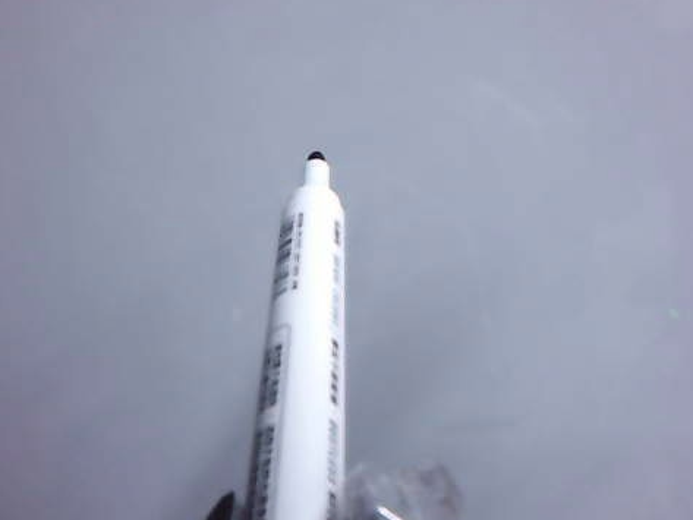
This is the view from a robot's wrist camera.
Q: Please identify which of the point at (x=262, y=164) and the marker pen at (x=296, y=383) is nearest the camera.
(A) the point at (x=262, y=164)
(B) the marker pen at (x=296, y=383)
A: (B)
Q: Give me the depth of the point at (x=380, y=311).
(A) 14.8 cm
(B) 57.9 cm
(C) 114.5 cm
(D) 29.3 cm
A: (D)
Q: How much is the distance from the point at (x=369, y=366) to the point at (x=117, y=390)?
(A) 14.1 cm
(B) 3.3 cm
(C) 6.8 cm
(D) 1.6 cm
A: (A)
